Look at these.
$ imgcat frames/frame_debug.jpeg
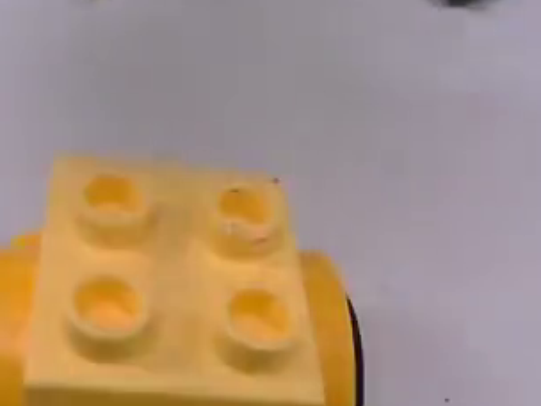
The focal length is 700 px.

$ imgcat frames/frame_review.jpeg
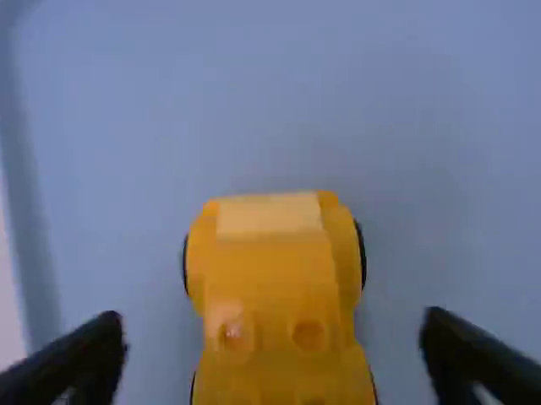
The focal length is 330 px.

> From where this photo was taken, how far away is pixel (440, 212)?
Maybe 14.0cm.
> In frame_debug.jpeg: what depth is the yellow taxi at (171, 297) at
It's about 8.2cm away.
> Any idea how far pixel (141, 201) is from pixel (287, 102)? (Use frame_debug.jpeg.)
About 9.7cm, straight-line.
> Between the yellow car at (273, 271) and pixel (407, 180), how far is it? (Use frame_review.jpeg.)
About 8.9cm.
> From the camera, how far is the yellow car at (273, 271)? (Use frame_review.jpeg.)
It's 8.2cm away.
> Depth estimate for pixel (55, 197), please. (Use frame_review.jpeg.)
That's 14.8cm.
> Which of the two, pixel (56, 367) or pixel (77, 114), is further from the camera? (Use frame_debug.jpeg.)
Pixel (77, 114), I'd say.
